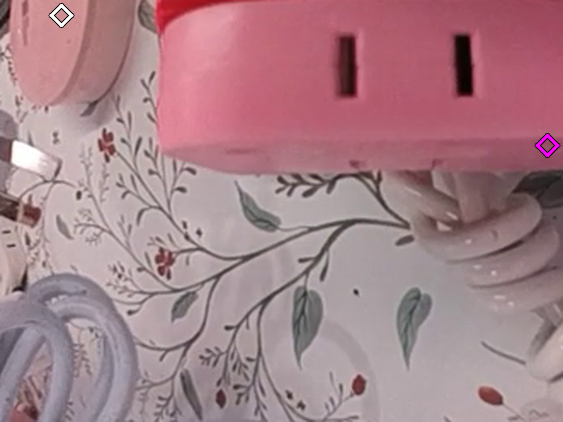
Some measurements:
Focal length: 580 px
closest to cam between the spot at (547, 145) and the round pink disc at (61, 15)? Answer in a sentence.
The spot at (547, 145) and the round pink disc at (61, 15) differ in depth, and the closer of them is the spot at (547, 145).

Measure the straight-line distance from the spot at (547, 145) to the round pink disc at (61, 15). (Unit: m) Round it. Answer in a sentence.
Measured point to point, the spot at (547, 145) and the round pink disc at (61, 15) are 0.26 m apart.

